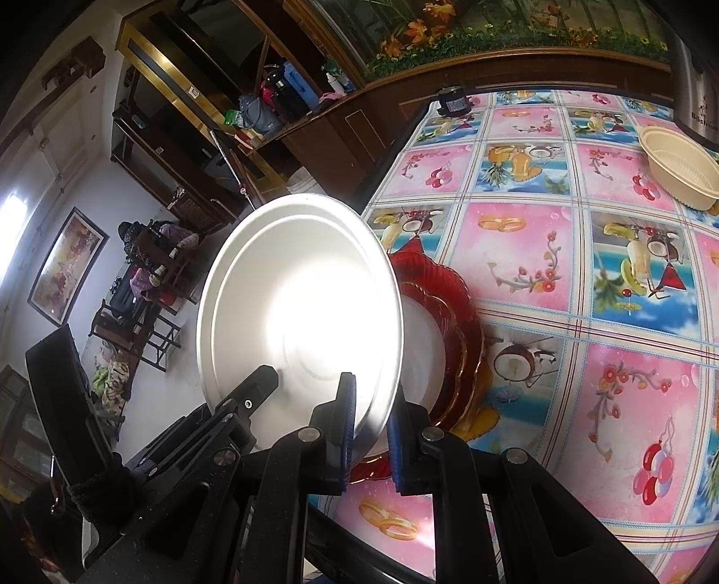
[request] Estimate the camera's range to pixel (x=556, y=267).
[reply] 20 cm
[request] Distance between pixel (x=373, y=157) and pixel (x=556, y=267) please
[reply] 146 cm
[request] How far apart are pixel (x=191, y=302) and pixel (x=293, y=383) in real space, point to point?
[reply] 309 cm
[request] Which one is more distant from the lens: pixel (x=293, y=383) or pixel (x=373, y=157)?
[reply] Pixel (x=373, y=157)
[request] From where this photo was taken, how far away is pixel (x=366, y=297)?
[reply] 16 cm
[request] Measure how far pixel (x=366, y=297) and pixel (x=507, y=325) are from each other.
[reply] 13 cm
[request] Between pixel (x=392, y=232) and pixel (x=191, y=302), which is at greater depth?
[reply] Pixel (x=191, y=302)
